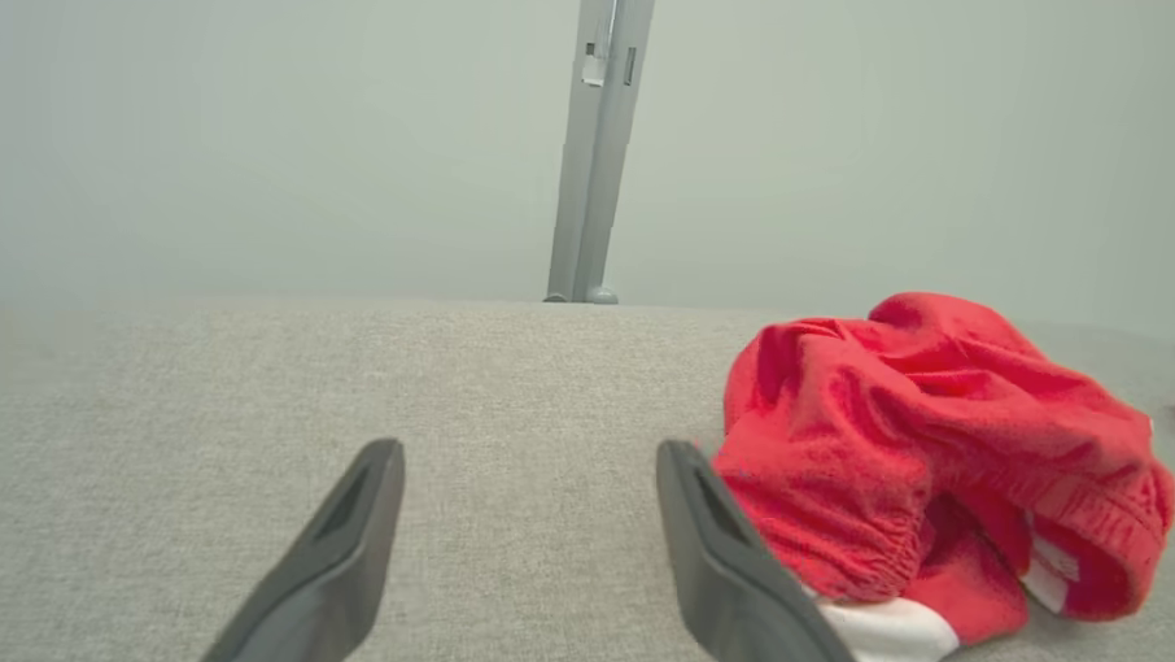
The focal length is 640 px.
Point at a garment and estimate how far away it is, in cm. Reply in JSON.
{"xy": [946, 475], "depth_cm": 19.5}
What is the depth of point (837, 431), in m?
0.19
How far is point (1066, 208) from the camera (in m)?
0.79
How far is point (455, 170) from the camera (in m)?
0.67
